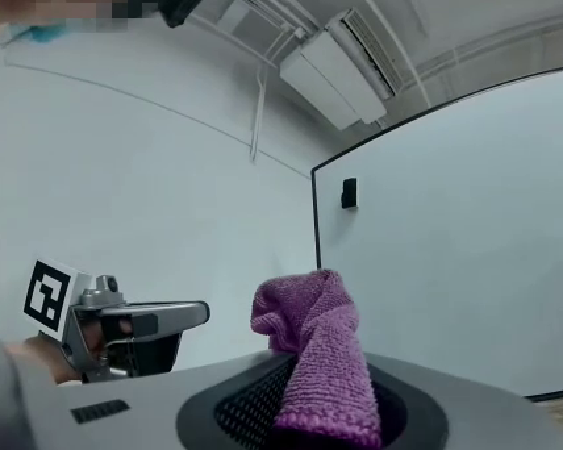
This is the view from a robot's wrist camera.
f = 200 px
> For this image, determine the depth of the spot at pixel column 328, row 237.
28.4 inches or so.
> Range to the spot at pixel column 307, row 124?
It's about 78.5 inches away.
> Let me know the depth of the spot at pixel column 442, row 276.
The spot at pixel column 442, row 276 sits about 15.3 inches away.
